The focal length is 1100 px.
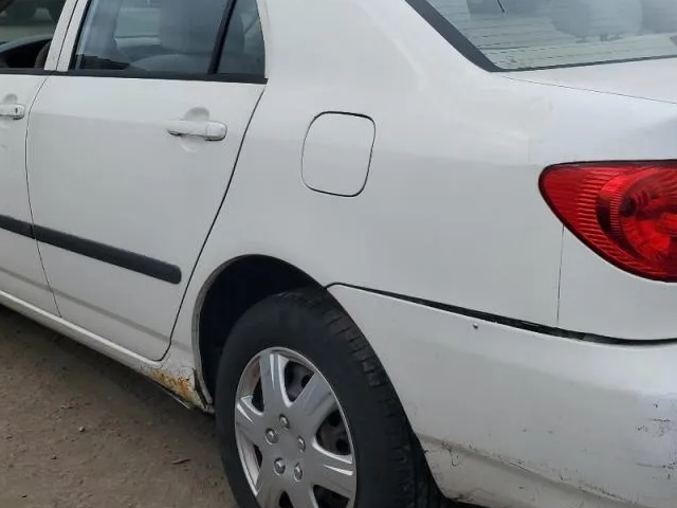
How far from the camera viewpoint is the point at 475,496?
2215 millimetres

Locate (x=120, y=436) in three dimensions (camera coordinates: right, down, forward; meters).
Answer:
(-0.68, 0.57, 3.52)

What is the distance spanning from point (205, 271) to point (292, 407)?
41 centimetres

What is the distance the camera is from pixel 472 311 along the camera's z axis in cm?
205

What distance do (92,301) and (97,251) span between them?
0.61 feet

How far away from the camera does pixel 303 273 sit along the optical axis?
2.45 meters

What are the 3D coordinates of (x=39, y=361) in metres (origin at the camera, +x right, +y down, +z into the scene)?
(-1.09, 0.39, 4.16)

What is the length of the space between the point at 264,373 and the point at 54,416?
52.8 inches

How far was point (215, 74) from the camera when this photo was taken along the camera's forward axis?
9.09 feet

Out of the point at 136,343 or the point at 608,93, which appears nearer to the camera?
the point at 608,93

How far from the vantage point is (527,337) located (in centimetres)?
198

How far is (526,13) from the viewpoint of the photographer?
2629 millimetres

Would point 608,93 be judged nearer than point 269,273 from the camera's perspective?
Yes

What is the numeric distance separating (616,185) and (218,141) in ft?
3.53

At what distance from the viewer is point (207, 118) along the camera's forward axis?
268cm

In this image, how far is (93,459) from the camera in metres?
3.37

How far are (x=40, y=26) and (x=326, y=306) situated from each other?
1.90 metres

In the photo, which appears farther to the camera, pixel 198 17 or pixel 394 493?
pixel 198 17

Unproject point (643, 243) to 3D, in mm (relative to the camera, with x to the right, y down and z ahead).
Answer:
(535, -17, 1898)

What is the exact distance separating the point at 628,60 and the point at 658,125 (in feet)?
1.87

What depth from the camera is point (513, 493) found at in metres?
2.13
